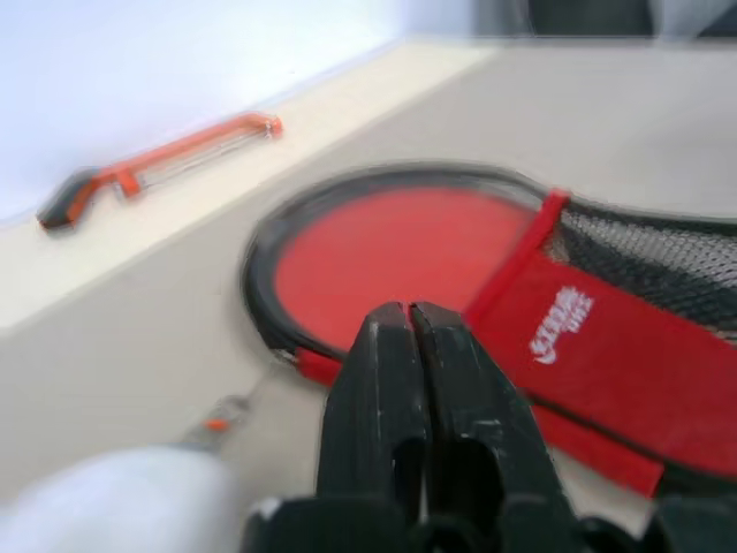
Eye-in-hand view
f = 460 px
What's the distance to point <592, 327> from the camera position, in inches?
7.3 in, roughly.
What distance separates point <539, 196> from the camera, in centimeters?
Point <539, 196> sits about 28.8 cm away.
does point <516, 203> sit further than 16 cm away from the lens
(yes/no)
Yes
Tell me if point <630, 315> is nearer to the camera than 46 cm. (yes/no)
Yes
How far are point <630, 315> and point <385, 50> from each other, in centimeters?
Somewhere around 65.8 cm.
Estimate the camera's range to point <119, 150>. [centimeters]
Close to 52.0 cm.
